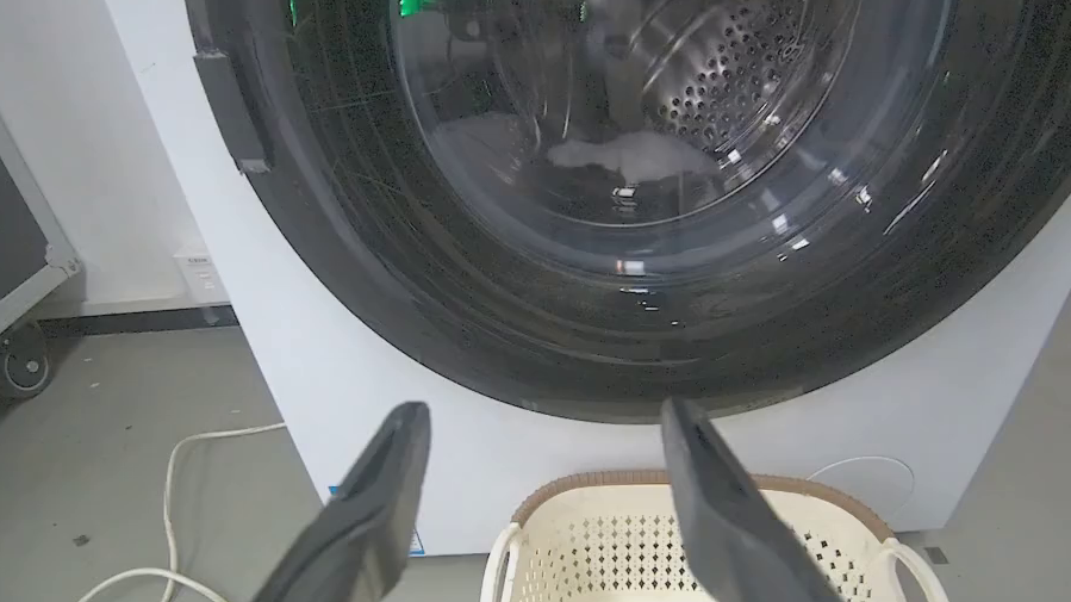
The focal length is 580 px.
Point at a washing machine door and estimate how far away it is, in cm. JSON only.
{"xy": [653, 323], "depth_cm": 39.7}
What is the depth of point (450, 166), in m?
0.374
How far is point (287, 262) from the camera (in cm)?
39.7
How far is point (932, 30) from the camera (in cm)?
32.5
